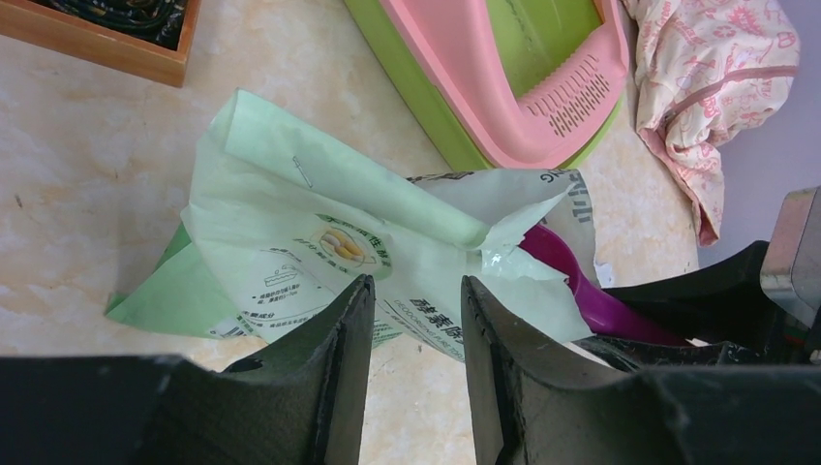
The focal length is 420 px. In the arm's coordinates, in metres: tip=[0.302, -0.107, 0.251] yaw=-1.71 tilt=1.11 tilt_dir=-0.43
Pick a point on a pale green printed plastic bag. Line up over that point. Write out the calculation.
Pale green printed plastic bag: pixel (303, 218)
Where the gripper would land: (276, 295)
Error right in the image ≈ -0.029 m (as if seen from straight overhead; perspective puts the point's pixel right of the landing spot)
Error up in the image ≈ 0.029 m
Image right, in the arm's axes = (cos(yaw), sin(yaw)) = (cos(-1.71), sin(-1.71)) = (-0.139, -0.990)
Image up, in the arm's axes = (-sin(yaw), cos(yaw)) = (0.990, -0.139)
Move = error right × image right + error up × image up = -0.029 × (-0.139, -0.990) + 0.029 × (0.990, -0.139) = (0.033, 0.025) m
Goal = tip + move = (0.302, -0.107) + (0.033, 0.025) = (0.335, -0.082) m
Length of the move = √(0.033² + 0.025²) = 0.041 m
Lined up already (within 0.02 m)? 0.041 ≥ 0.02, so no
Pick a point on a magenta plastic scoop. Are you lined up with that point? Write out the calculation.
Magenta plastic scoop: pixel (611, 319)
Where the gripper would land: (276, 295)
Error right in the image ≈ 0.144 m
Error up in the image ≈ -0.015 m
Image right, in the arm's axes = (cos(yaw), sin(yaw)) = (cos(-1.71), sin(-1.71)) = (-0.139, -0.990)
Image up, in the arm's axes = (-sin(yaw), cos(yaw)) = (0.990, -0.139)
Move = error right × image right + error up × image up = 0.144 × (-0.139, -0.990) + (-0.015) × (0.990, -0.139) = (-0.035, -0.140) m
Goal = tip + move = (0.302, -0.107) + (-0.035, -0.140) = (0.267, -0.247) m
Length of the move = √((-0.035)² + (-0.140)²) = 0.144 m
Lined up (within 0.02 m)? 0.144 ≥ 0.02, so no
